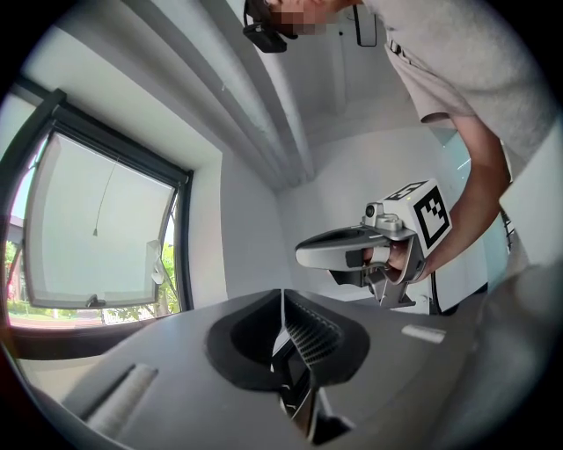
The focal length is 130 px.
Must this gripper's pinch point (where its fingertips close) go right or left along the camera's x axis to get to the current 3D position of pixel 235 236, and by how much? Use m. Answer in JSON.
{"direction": "left", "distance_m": 0.249}

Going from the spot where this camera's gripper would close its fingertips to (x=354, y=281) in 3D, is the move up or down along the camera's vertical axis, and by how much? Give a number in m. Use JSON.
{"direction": "down", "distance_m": 0.029}

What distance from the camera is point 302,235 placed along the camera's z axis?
1490 mm

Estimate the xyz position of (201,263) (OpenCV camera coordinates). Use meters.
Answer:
(-0.390, 0.188, 0.569)

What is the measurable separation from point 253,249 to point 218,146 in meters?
0.658

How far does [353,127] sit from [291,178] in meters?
1.280

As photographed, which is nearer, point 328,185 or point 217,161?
point 217,161

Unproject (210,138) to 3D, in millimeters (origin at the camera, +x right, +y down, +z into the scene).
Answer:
(-396, -477, 610)

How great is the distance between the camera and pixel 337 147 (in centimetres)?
156.6

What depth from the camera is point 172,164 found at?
25.24 inches

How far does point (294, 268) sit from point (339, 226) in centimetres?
68.4

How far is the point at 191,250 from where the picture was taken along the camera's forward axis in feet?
2.005

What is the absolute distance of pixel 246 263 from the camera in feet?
2.273

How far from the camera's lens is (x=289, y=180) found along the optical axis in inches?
60.54

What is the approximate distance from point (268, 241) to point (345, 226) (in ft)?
2.749

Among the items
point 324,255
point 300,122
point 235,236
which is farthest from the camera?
point 300,122

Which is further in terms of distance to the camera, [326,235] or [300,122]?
[300,122]

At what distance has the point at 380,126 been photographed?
4.601 ft

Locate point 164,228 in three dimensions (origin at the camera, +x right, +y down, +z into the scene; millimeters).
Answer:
(-740, 23, 673)

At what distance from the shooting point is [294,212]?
158.0 cm

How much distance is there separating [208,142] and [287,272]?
127.9 centimetres

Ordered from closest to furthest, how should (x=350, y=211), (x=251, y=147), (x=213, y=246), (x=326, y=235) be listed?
(x=326, y=235) < (x=213, y=246) < (x=251, y=147) < (x=350, y=211)

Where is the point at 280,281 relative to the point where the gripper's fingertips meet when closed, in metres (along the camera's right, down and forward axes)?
(-0.025, 0.439, 0.975)

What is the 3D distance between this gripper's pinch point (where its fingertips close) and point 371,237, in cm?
10.0

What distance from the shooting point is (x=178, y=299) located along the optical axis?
1.683ft

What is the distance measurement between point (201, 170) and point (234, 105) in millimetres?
466
